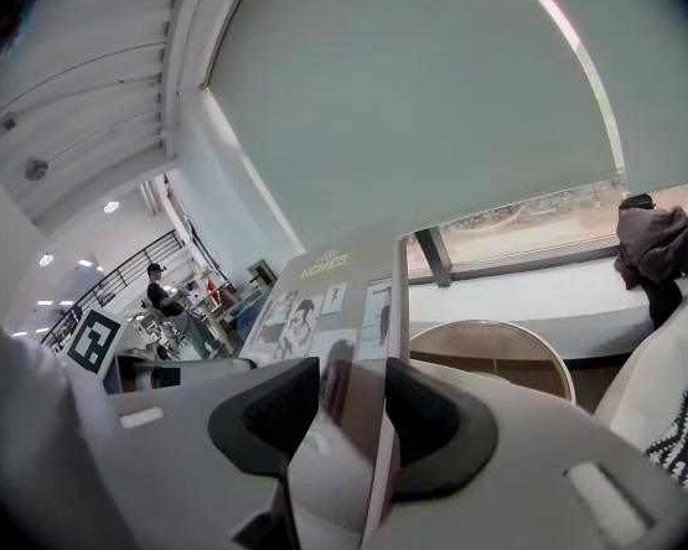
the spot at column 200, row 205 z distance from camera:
1858 mm
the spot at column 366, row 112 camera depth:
599 mm
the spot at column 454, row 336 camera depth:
740 mm
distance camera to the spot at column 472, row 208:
604 mm
